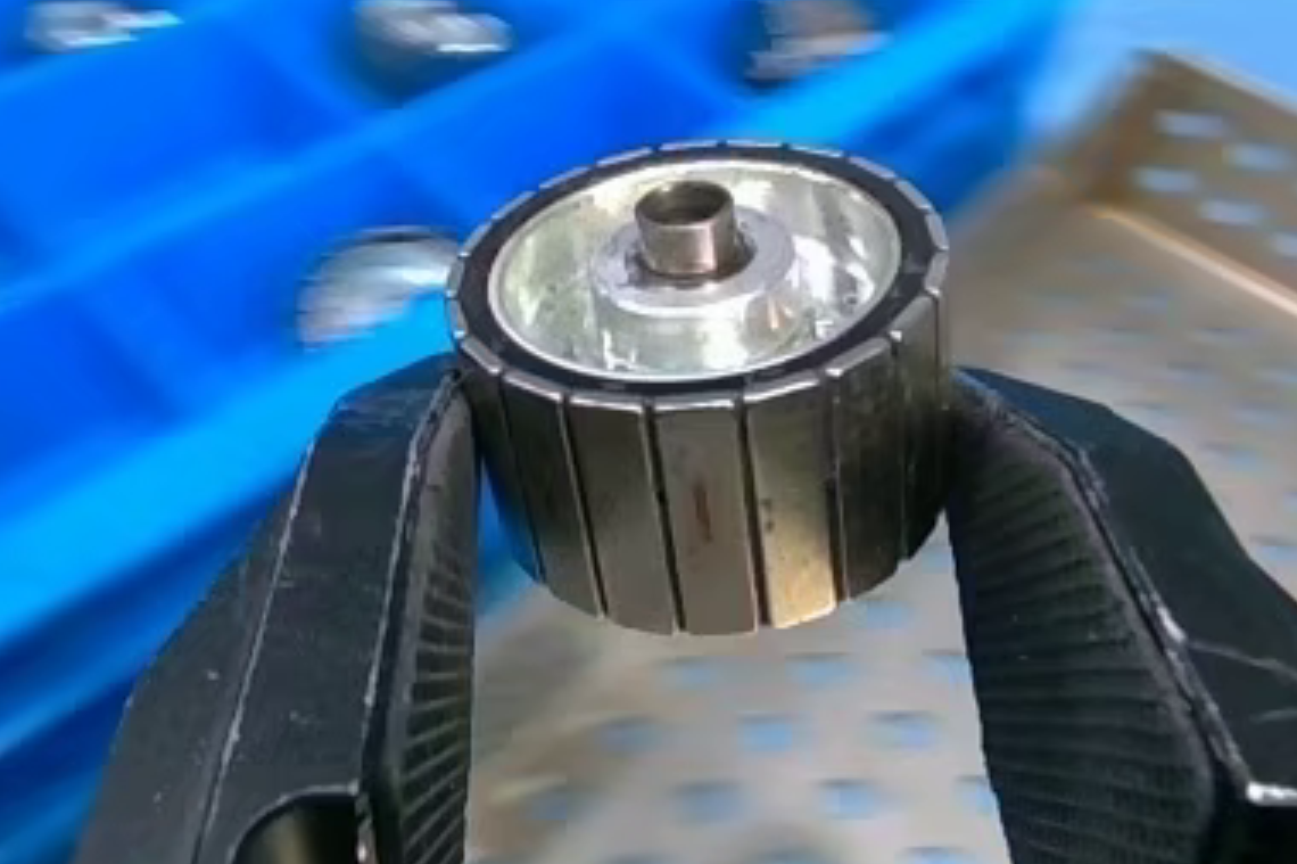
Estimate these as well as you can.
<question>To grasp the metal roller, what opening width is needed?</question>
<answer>Something like 32 mm.</answer>
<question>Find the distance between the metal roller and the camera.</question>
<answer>Its depth is about 85 mm.</answer>
